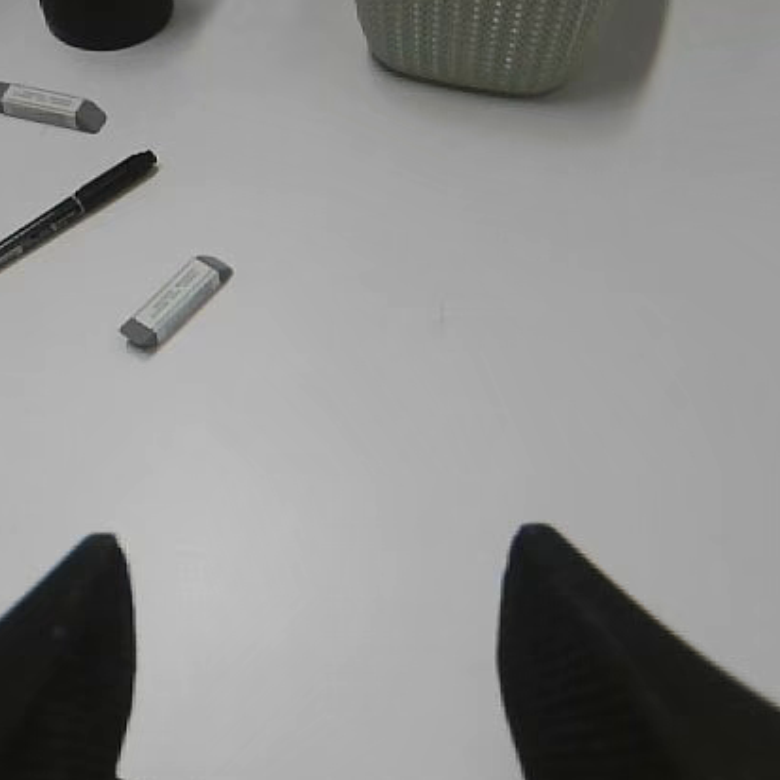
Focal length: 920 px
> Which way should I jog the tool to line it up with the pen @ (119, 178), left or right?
left
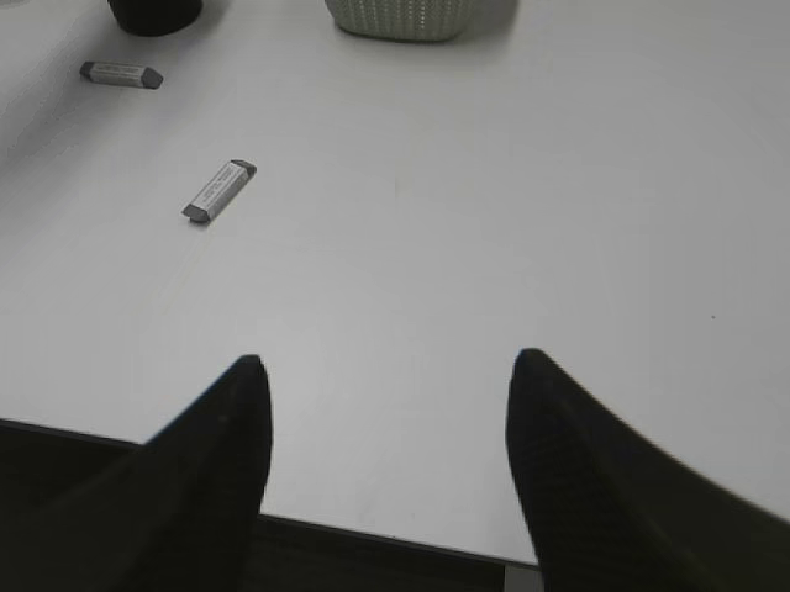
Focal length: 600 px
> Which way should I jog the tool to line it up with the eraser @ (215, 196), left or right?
left
